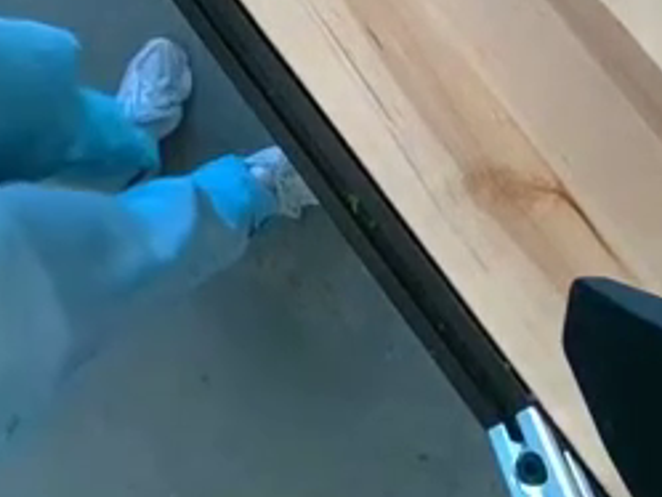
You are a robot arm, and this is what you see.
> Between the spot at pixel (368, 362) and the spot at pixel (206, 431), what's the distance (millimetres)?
About 288 millimetres.
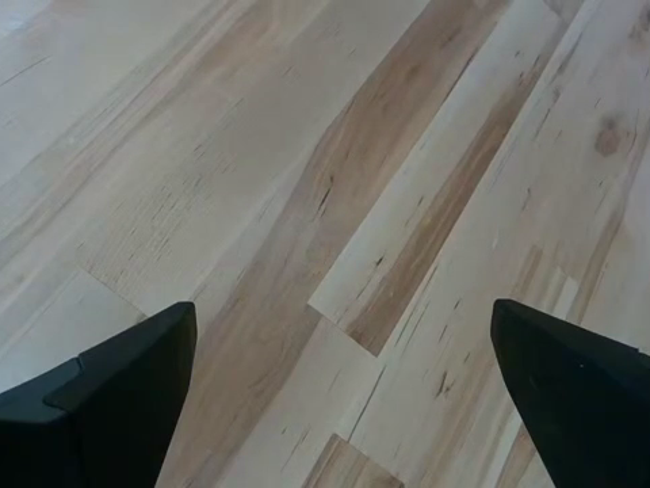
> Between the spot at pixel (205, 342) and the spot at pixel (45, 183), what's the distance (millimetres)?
About 95 millimetres.
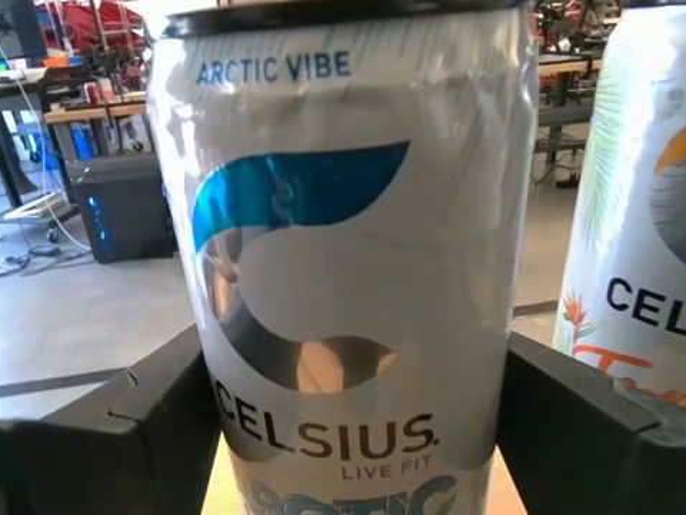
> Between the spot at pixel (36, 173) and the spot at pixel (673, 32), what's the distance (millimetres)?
About 4364 millimetres.
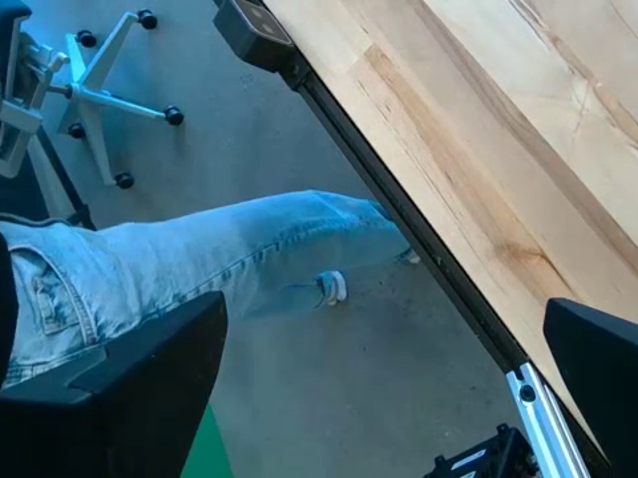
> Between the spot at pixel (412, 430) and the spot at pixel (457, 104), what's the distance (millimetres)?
About 1147 millimetres.
